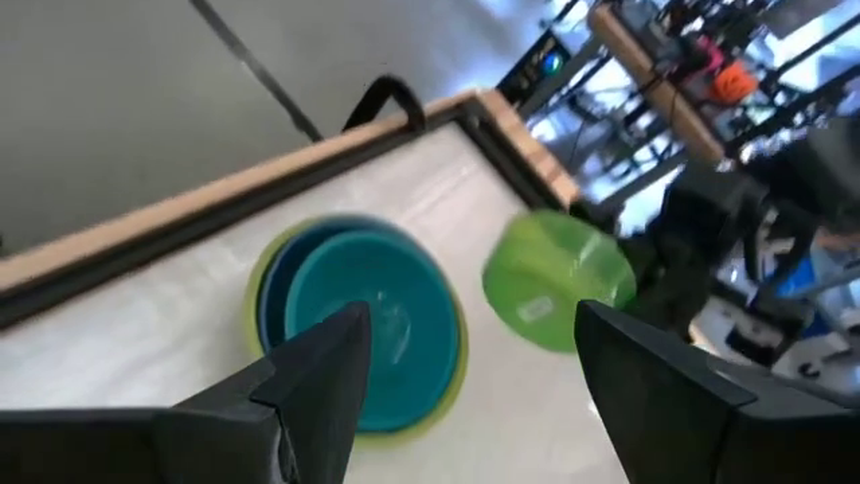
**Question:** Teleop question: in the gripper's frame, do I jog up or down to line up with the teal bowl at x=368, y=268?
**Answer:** down

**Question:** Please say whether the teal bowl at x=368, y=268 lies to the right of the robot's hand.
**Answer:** No.

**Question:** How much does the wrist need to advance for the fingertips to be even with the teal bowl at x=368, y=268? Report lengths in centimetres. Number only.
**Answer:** 25.4

